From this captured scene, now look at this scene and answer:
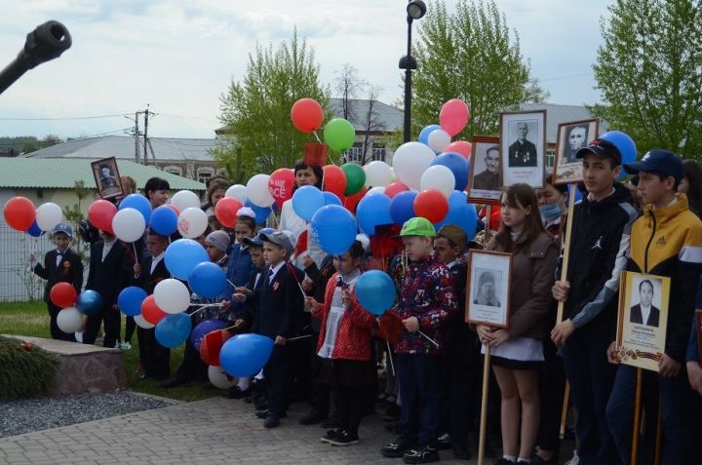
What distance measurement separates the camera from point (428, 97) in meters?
29.1

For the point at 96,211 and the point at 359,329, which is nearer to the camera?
the point at 359,329

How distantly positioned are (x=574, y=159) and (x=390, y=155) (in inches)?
1834

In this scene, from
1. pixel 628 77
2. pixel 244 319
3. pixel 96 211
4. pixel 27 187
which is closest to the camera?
pixel 244 319

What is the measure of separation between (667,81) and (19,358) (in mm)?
21005

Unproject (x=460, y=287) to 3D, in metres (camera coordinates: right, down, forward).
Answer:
(0.88, 0.44, 7.02)

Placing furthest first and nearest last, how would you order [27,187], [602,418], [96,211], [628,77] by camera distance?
1. [27,187]
2. [628,77]
3. [96,211]
4. [602,418]

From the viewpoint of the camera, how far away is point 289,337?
8055 mm

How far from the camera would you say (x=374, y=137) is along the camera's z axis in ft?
184

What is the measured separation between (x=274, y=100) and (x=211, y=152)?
254 inches

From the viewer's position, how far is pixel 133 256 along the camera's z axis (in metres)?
10.8

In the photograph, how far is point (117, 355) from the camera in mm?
9594

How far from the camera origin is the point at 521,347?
20.7ft

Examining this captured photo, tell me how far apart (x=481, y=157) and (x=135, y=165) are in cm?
4154

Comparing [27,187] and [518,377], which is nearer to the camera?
[518,377]

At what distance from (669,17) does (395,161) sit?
1897 cm

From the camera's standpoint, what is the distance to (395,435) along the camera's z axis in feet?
25.2

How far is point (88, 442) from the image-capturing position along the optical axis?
291 inches

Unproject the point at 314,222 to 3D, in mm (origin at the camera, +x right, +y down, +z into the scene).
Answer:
(-299, -80, 7152)

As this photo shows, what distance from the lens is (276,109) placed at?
117 feet

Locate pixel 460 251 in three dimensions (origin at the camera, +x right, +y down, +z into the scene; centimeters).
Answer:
(91, 15, 723)

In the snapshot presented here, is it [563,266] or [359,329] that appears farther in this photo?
[359,329]

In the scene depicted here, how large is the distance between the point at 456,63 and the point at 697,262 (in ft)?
81.3
